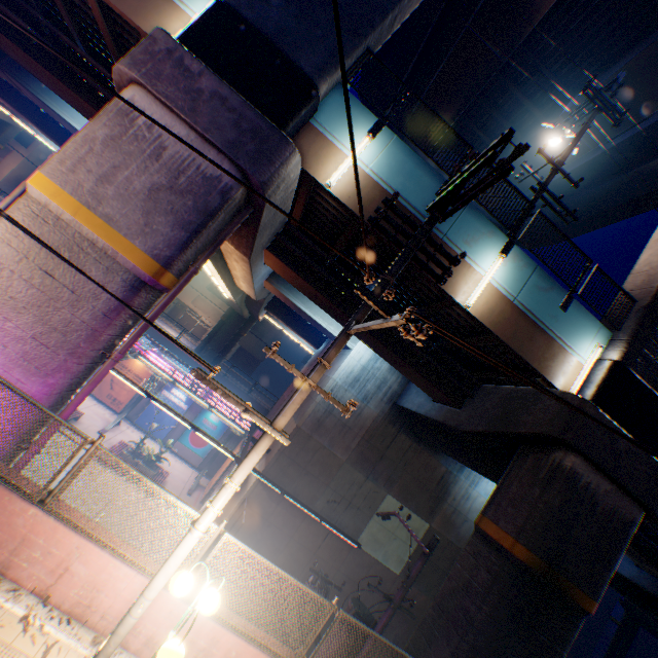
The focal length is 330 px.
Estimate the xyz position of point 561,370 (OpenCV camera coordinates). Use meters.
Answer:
(6.91, 1.23, 9.76)

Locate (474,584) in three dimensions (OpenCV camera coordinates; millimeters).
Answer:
(3769, 6619, 8523)

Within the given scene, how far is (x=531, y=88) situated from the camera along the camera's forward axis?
1884 cm

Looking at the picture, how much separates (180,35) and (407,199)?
6.60 metres

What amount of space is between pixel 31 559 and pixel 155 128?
8270 millimetres

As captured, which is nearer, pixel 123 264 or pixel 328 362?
pixel 328 362

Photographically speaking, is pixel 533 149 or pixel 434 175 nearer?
pixel 434 175

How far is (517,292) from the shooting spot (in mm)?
9578

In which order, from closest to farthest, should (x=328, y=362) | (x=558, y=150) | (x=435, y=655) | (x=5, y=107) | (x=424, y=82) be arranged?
(x=328, y=362), (x=435, y=655), (x=558, y=150), (x=424, y=82), (x=5, y=107)

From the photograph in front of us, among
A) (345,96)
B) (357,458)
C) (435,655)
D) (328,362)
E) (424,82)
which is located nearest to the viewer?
(345,96)

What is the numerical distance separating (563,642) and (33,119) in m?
41.4

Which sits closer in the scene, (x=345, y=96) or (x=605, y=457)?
(x=345, y=96)

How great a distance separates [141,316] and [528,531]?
33.5 ft

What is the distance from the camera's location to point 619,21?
14500mm

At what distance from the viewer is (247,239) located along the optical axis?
386 inches

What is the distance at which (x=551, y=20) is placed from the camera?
15.9 meters

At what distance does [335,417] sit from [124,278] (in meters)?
12.7

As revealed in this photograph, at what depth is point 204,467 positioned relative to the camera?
27.0 metres

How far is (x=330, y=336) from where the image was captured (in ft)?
61.5

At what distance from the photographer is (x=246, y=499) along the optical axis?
52.2 ft

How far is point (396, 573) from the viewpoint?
17.4m

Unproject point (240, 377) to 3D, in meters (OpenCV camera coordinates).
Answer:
(-12.38, 6.80, 45.78)

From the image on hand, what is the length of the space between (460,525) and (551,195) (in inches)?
670
